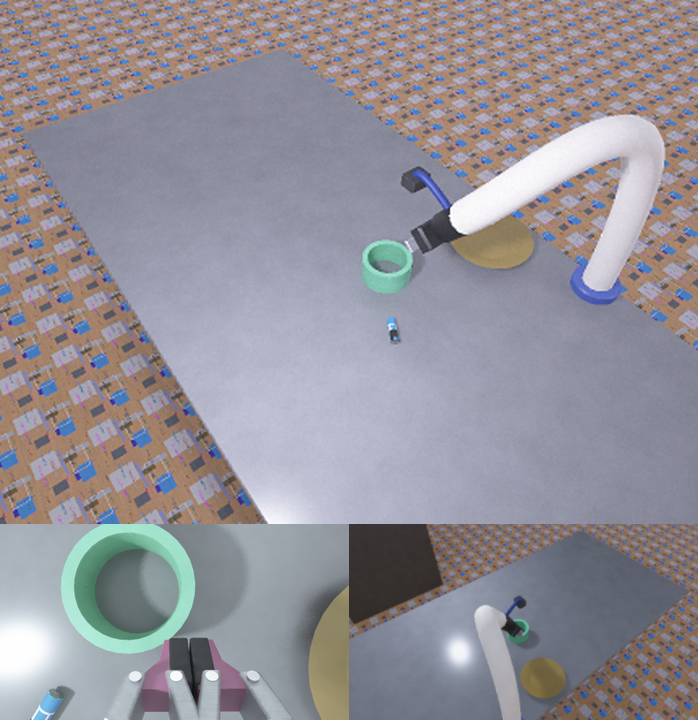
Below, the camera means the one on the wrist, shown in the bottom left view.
(1) Looking down the gripper's axis, how far ahead of the tips is the roll of tape? Tell me briefly.
Solution: Roughly 94 mm ahead of the tips.
(2) The battery — left of the gripper or not? Write 1 for yes and 0 for no.
Solution: 1
(3) how far till the fingertips are even with the battery
Tell me briefly.
Solution: About 33 mm.
(4) what sideways move puts the gripper in line with the roll of tape? Tell me briefly.
Solution: Looks like 71 mm left.
